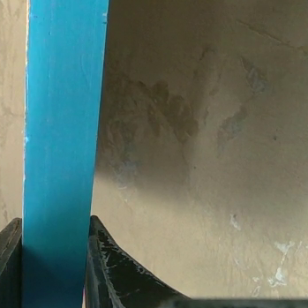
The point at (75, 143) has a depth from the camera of 9.7 cm.
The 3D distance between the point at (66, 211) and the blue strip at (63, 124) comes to 2.5 cm.
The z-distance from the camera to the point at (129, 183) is 37.6 cm.
